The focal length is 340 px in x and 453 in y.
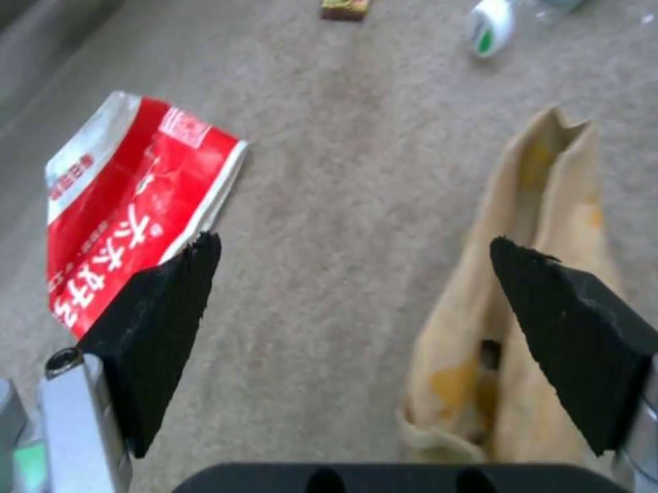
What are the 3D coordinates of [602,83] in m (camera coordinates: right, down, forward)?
(0.213, -0.097, 0.259)

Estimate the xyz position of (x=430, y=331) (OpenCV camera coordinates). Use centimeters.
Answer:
(4.5, 2.8, 14.9)

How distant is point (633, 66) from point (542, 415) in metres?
0.245

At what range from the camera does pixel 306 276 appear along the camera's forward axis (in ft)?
0.774

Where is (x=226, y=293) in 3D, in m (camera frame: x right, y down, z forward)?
(-0.076, 0.025, 0.242)

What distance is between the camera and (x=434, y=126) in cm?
27.0

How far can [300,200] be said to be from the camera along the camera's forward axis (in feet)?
0.867

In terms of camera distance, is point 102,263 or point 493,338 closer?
point 493,338

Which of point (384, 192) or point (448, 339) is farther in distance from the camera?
point (384, 192)

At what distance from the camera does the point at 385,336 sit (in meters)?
0.209

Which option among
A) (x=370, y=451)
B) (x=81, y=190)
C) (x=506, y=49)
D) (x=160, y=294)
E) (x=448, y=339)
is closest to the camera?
(x=160, y=294)

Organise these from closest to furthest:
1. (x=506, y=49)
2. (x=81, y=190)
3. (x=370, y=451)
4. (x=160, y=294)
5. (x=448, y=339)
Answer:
(x=160, y=294) < (x=448, y=339) < (x=370, y=451) < (x=81, y=190) < (x=506, y=49)

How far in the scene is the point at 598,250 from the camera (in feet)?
0.574

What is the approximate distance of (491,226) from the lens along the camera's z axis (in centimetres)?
16.1

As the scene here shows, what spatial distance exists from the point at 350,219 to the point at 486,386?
0.129 metres

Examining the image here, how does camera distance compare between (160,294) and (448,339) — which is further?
(448,339)

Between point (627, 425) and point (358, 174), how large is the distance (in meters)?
0.209

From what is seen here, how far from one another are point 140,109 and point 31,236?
0.494 ft

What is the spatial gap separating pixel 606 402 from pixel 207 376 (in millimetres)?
208

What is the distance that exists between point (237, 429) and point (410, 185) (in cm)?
17.4

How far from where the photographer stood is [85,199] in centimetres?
23.2

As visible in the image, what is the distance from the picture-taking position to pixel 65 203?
0.738 ft

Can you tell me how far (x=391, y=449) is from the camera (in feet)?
0.603
